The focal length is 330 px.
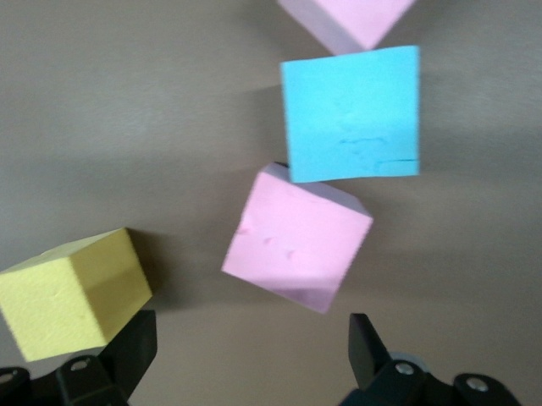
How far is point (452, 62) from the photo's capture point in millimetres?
198

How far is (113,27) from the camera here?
0.217 meters

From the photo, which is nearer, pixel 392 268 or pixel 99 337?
pixel 99 337

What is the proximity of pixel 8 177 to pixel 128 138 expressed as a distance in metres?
0.106

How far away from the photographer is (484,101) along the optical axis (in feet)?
0.657

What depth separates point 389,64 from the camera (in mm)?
149

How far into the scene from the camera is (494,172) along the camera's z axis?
0.209 m

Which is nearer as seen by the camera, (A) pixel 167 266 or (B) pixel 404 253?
(B) pixel 404 253

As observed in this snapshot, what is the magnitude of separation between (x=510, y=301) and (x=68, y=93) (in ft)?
1.124

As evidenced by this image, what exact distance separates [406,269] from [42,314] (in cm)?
23.6

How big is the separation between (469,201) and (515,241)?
0.136 ft

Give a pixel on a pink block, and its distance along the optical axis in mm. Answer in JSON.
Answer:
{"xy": [296, 250], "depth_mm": 174}

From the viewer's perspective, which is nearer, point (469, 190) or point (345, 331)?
point (469, 190)

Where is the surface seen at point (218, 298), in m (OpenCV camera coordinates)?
(-0.042, 0.070, 0.252)

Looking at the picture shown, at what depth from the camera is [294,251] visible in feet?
0.573

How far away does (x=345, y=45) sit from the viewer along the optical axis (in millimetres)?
169

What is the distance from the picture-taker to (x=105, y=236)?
0.225 meters

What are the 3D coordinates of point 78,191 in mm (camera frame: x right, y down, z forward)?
(-148, -11, 247)
